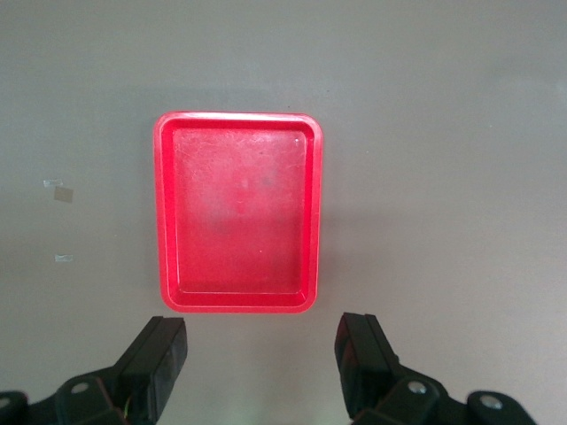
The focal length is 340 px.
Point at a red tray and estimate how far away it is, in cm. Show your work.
Position in the image: (239, 174)
Edge pixels: (238, 113), (238, 312)
Size in the image = 312 − 113 = 199 px
Actual size ≈ 32.8 cm
Distance = focal length × actual size / size in the image = 340 × 32.8 / 199 = 56.0 cm
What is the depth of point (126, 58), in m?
0.54
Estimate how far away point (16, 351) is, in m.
0.62
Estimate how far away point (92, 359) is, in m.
0.63
